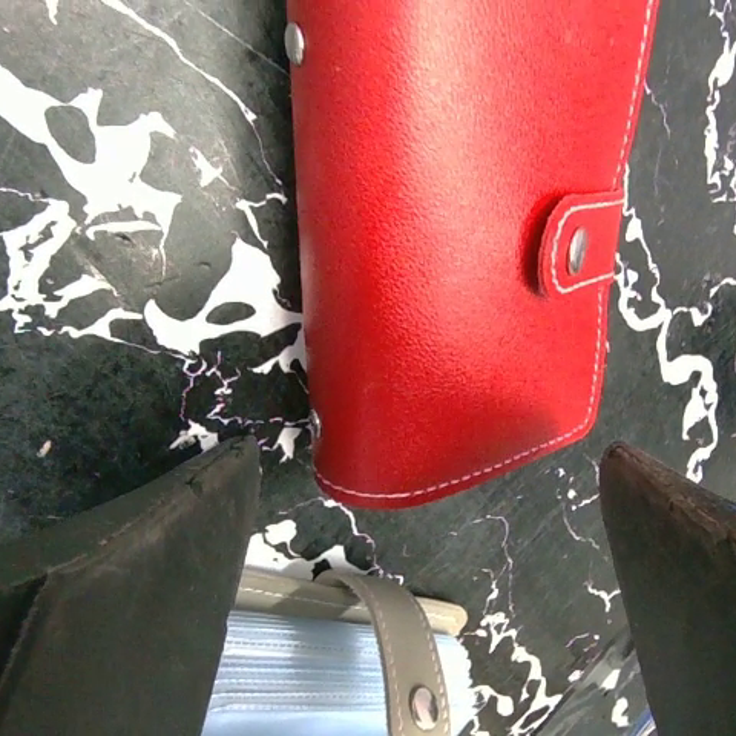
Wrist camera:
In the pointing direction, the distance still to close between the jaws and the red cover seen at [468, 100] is 26 mm.
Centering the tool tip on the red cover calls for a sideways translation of 8 mm to the right.
